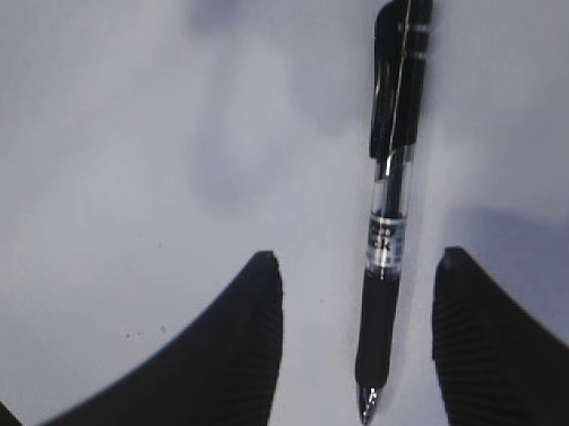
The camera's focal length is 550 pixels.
If I want the fingers aimed exactly at the pen near 403,20, how do I shift them without going forward?
A: right: 1.6 cm, up: 4.0 cm
B: right: 1.6 cm, down: 4.0 cm
Answer: A: right: 1.6 cm, up: 4.0 cm
How far in front of the end effector tip, along its axis, is the pen near 403,20?
A: 6.1 cm
B: 12.5 cm
Answer: A: 6.1 cm
